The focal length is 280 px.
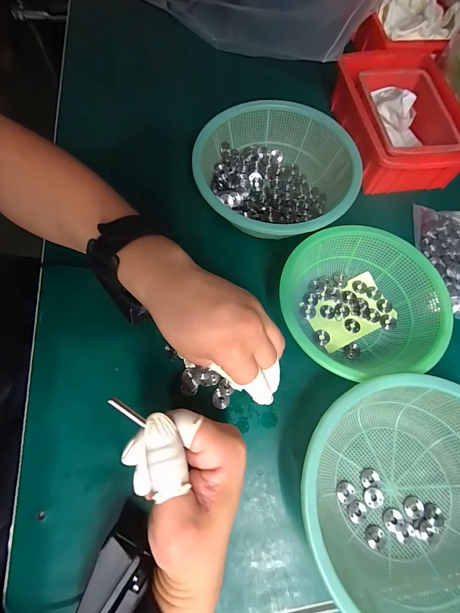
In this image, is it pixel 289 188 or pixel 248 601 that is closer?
pixel 248 601

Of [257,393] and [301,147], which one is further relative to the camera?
[301,147]

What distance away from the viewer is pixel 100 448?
264 mm

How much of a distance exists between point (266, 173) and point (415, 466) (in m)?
0.379

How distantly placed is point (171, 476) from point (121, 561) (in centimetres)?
9.1

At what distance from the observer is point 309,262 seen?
0.313 m

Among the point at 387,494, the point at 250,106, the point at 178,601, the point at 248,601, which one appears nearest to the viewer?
the point at 178,601

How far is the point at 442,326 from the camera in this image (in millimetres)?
258

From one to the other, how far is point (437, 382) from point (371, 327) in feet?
0.295

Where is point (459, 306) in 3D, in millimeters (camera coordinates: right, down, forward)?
(265, 0, 317)

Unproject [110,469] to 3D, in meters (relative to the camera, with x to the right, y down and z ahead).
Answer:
(-0.108, 0.149, 0.256)

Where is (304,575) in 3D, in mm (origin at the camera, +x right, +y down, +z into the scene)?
(63, 227, 228)

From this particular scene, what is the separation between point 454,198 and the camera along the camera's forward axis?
0.420m

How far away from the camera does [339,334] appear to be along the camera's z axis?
306mm

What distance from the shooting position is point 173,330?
22.5cm

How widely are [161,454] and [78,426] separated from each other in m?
0.146

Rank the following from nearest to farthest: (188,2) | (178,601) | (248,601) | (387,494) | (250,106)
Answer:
1. (178,601)
2. (248,601)
3. (387,494)
4. (250,106)
5. (188,2)

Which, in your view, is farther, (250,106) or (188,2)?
(188,2)

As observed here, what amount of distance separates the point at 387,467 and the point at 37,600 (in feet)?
1.025

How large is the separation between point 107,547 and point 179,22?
2.451 feet

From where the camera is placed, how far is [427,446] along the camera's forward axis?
26.4 centimetres

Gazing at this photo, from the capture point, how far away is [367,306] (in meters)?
0.317

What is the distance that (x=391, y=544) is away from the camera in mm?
235
